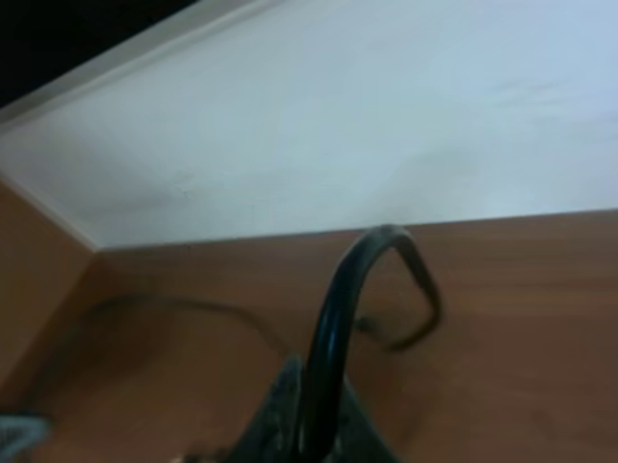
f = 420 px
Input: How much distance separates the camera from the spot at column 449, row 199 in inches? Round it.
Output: 23 inches
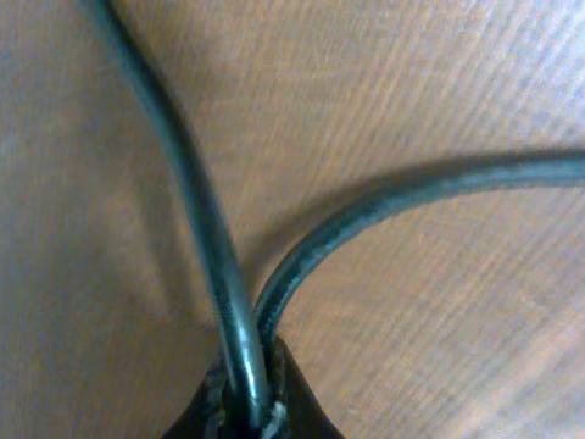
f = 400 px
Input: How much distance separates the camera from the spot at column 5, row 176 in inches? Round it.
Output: 4 inches
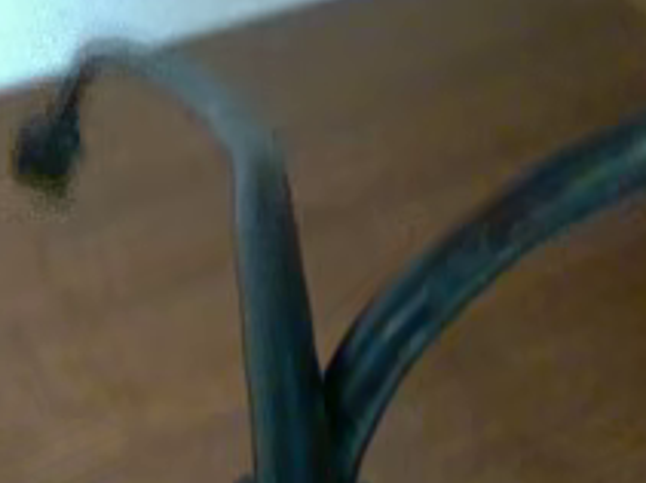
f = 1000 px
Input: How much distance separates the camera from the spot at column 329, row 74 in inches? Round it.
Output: 14 inches
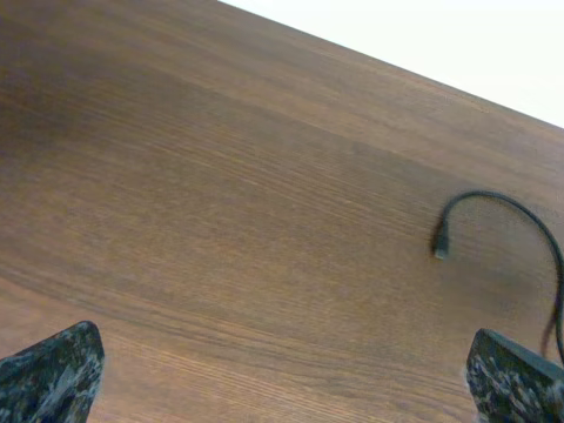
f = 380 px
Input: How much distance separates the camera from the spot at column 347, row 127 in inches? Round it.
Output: 18 inches
